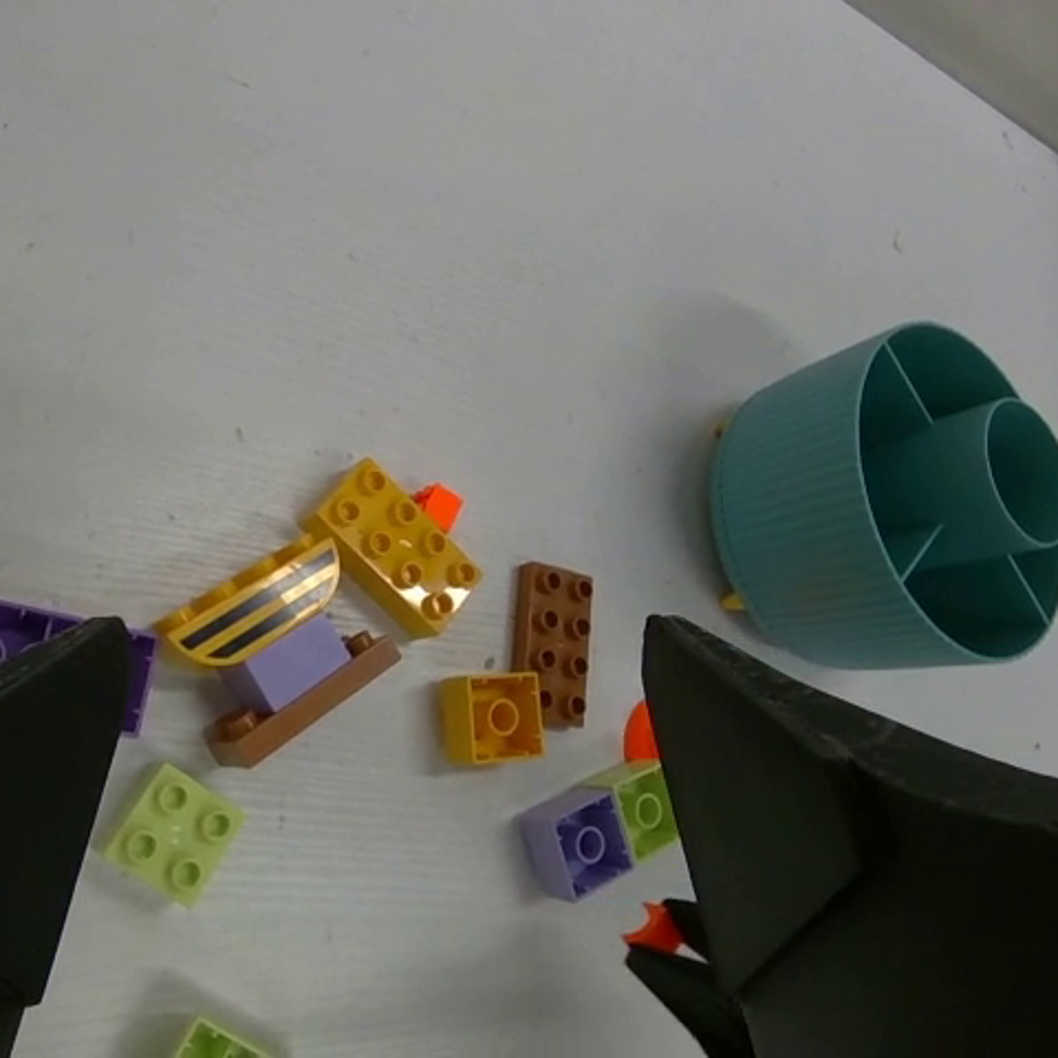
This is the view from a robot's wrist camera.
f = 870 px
Q: Would the purple brick near (576, 838) go between two walls 3 in apart?
Options: Yes | No
A: Yes
Q: What's the grasp width for the lime square lego near (170, 843)?
Options: 1.2 in | 0.6 in
A: 1.2 in
Q: At what distance from the camera does the teal bowl appear?
Options: 14.1 in | 6.9 in | 29.1 in
A: 14.1 in
Q: Which is nearer to us in this shot, the purple brick near (576, 838) or the lime square lego near (170, 843)?
Options: the purple brick | the lime square lego
A: the lime square lego
